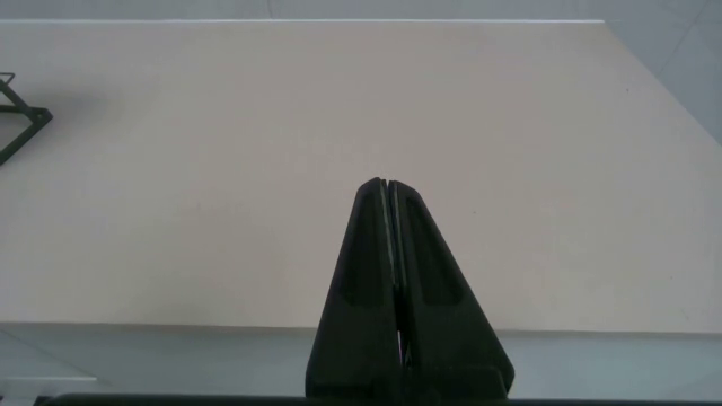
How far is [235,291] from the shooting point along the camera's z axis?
1.141 ft

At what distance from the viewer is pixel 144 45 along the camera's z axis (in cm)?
63.9

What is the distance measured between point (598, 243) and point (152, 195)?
488mm

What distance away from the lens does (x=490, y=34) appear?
2.187ft

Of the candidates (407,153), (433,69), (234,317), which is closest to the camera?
(234,317)

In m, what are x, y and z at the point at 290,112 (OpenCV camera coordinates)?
(-0.100, -0.126, 0.518)

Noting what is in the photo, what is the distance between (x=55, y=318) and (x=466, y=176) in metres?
0.441

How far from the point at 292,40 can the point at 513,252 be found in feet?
1.699

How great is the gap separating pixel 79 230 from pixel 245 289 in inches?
7.96

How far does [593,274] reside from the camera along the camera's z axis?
0.350 meters

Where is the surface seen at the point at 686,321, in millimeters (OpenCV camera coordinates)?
(284, 106, 319)

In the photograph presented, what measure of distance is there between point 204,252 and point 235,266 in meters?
0.038

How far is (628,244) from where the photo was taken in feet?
1.220

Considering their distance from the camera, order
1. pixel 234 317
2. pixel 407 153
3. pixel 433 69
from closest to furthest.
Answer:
pixel 234 317 < pixel 407 153 < pixel 433 69

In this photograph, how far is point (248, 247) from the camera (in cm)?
37.9

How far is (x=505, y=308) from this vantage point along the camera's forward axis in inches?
13.02

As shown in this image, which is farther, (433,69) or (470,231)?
(433,69)

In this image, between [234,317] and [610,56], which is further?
[610,56]

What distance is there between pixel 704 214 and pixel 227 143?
21.99 inches

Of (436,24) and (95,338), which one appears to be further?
(436,24)

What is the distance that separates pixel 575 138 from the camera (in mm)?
481

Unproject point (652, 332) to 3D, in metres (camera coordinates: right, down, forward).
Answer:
(0.252, 0.114, 0.315)

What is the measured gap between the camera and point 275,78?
22.60 inches
